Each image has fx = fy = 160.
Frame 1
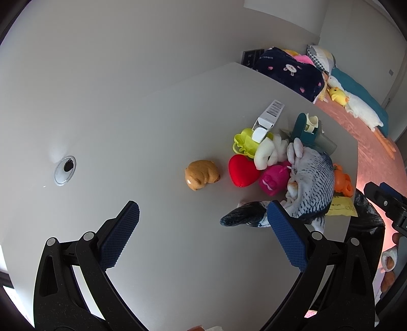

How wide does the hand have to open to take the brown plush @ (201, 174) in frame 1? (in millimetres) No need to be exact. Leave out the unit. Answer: 43
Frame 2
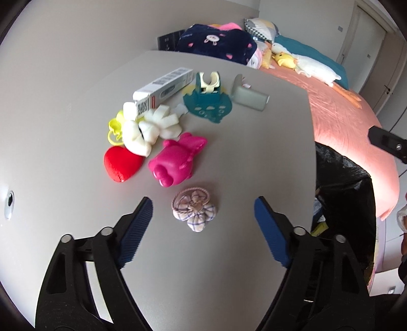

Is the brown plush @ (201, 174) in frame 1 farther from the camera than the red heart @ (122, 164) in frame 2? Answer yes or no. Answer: Yes
